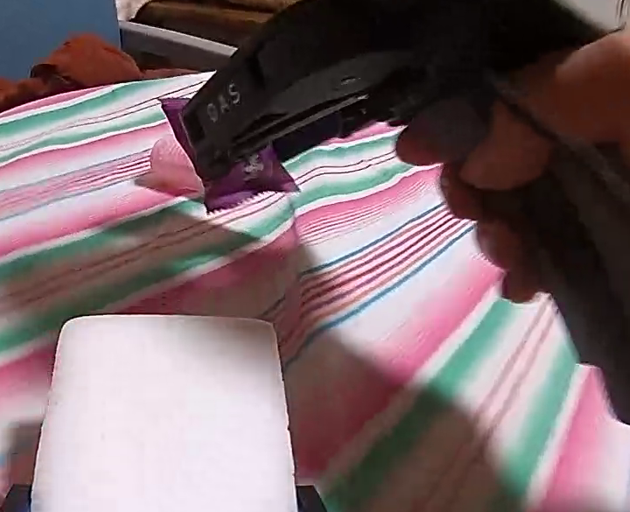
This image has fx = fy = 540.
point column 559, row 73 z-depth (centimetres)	10
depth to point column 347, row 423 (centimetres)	18
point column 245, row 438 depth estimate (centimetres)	11
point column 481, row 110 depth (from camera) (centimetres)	14
